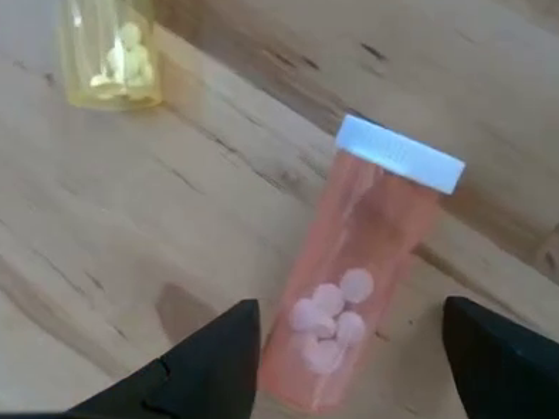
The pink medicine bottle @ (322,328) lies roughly 1 centimeter from the fingertips.
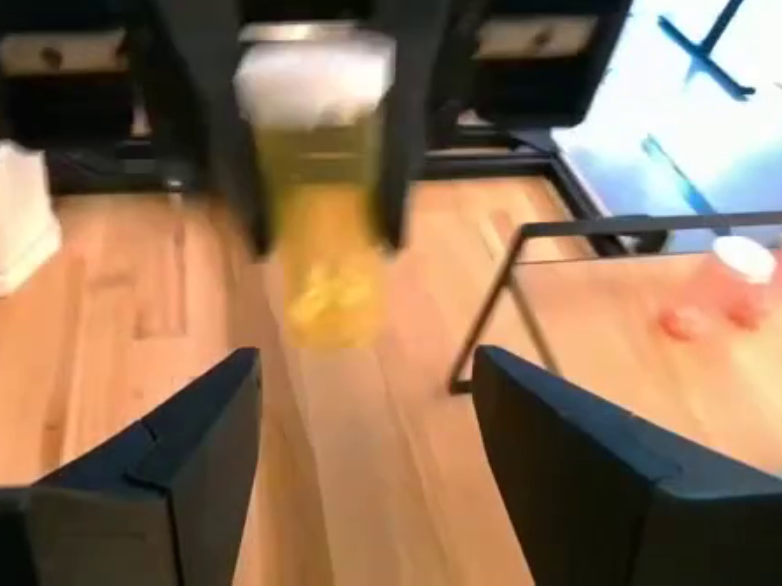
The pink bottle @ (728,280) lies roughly 27 centimeters from the fingertips.
